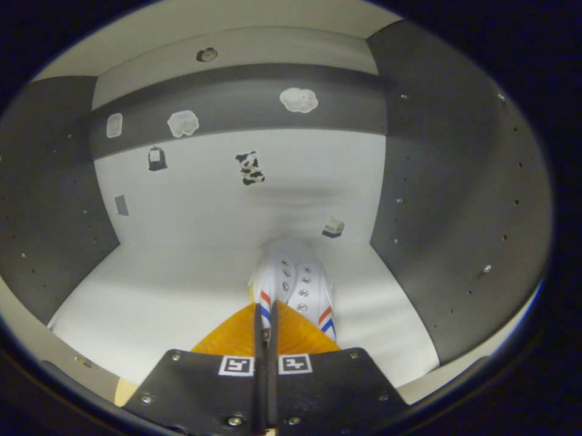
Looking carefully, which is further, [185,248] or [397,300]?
[185,248]

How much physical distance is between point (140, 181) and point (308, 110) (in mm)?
271

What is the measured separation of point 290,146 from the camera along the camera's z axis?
23.7 cm

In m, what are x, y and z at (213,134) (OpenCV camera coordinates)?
(-0.097, -0.125, 0.217)

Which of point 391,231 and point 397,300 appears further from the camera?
point 391,231

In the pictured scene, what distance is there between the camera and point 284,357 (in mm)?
66

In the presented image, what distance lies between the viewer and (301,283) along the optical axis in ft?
0.57

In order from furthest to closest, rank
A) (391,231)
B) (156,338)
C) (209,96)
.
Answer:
(391,231)
(209,96)
(156,338)

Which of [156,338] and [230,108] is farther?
[230,108]

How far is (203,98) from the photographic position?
19.1cm

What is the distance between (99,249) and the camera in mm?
208

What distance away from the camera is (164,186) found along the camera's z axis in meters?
0.24

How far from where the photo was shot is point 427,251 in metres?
0.17

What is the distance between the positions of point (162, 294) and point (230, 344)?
0.571ft

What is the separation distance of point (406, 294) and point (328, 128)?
0.27 metres

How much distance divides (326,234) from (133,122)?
36.5 cm

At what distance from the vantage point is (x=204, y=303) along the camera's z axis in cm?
19.0

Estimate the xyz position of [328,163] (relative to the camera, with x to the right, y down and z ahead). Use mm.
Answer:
(53, -84, 253)

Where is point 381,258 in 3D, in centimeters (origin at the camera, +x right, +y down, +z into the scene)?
(14.5, 7.0, 27.9)

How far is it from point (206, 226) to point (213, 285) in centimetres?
10.6

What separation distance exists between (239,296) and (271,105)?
0.27 meters

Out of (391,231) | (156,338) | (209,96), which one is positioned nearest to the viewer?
(156,338)

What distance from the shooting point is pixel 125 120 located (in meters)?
0.18
